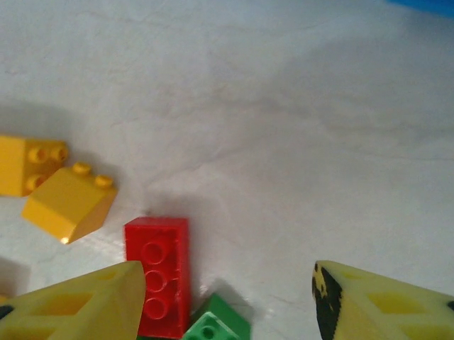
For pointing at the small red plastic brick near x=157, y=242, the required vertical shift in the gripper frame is down.
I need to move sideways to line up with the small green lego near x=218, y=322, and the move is 5 millimetres to the left.
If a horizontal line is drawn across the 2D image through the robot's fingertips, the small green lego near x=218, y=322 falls below it.
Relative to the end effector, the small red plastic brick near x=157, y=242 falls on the left.
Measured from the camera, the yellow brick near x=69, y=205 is 149 millimetres away.
